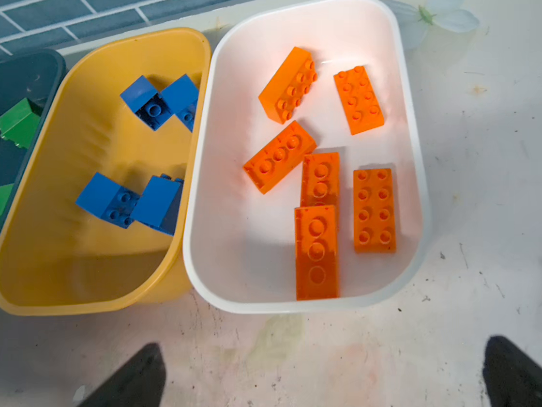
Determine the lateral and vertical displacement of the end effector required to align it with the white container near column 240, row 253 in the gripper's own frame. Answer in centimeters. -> It's 6.4 cm left and 9.6 cm down.
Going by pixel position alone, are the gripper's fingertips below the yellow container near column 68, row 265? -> Yes.
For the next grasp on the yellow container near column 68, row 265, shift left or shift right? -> Left!
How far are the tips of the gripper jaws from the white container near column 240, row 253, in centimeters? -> That's about 19.2 cm.
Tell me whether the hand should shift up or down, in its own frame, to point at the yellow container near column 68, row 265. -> Move down.
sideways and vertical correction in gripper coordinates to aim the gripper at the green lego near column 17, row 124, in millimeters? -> It's 337 mm left and 38 mm down in the gripper's frame.
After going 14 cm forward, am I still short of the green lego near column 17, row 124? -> yes
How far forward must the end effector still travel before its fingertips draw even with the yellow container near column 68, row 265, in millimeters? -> 173 mm from the fingertips.
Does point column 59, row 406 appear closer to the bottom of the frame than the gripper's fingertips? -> Yes.
